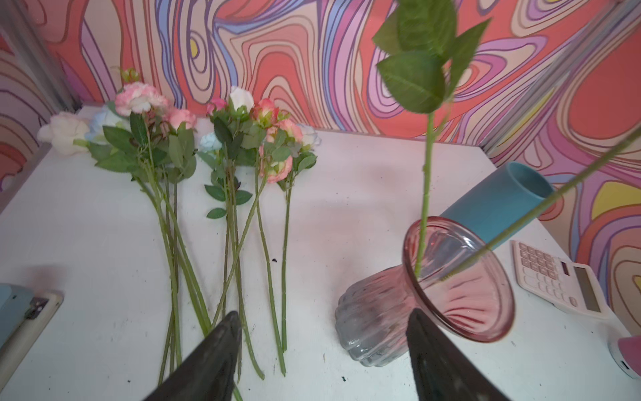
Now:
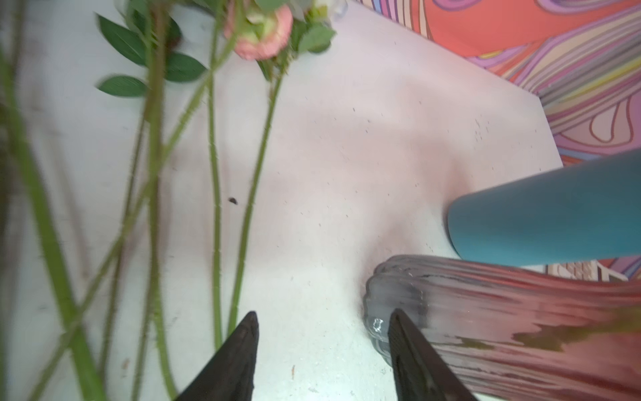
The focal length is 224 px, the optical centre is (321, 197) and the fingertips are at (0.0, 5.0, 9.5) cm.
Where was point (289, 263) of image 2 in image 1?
[311, 291]
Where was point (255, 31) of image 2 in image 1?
[274, 169]
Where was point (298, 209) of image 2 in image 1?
[312, 259]
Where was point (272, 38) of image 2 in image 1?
[283, 170]
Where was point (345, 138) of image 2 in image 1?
[334, 211]
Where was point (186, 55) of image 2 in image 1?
[241, 190]
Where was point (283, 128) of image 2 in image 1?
[296, 215]
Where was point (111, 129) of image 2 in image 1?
[212, 235]
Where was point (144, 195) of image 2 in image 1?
[232, 264]
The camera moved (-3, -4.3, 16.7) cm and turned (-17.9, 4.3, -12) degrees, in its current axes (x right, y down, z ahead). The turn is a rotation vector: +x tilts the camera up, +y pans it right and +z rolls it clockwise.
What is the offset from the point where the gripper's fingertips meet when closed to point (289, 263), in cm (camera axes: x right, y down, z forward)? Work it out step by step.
In image 1: (311, 291)
Lens distortion: small, but non-square pixels can throw off triangulation
Depth by eye ≈ 21.7 cm
Right of the camera ≈ -3.1 cm
Down from the camera ≈ 6.0 cm
Offset = (right, down, depth) − fingertips = (-3.1, 6.0, 21.7) − (0.0, 5.0, 9.5) = (-3.1, 1.0, 12.2) cm
Between the fingers? no
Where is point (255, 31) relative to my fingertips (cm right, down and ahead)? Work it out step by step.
In image 1: (274, 169)
Lens distortion: small, but non-square pixels can throw off triangulation
Depth by eye ≈ 23.9 cm
Right of the camera ≈ -7.1 cm
Down from the camera ≈ -16.6 cm
Offset = (right, down, depth) − fingertips = (-7.1, -16.6, 23.9) − (0.0, 5.0, 9.5) = (-7.1, -21.6, 14.4) cm
Between the fingers? no
